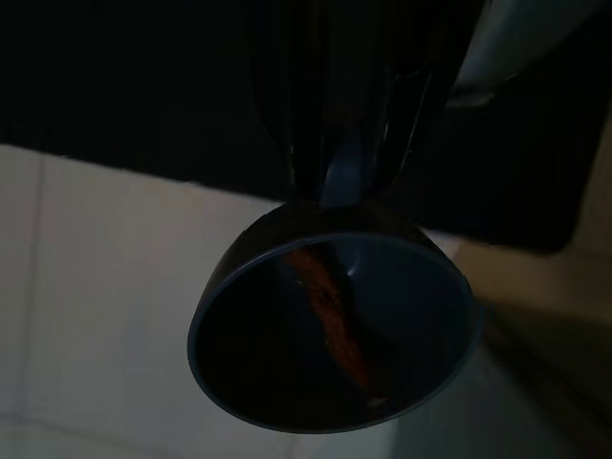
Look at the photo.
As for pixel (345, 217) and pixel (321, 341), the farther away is pixel (321, 341).
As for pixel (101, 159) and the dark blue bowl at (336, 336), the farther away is pixel (101, 159).
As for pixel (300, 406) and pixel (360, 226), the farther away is pixel (300, 406).
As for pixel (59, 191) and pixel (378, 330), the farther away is pixel (59, 191).
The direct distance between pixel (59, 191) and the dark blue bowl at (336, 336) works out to 0.70 meters.
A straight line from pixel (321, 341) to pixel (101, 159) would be 0.64 meters long.
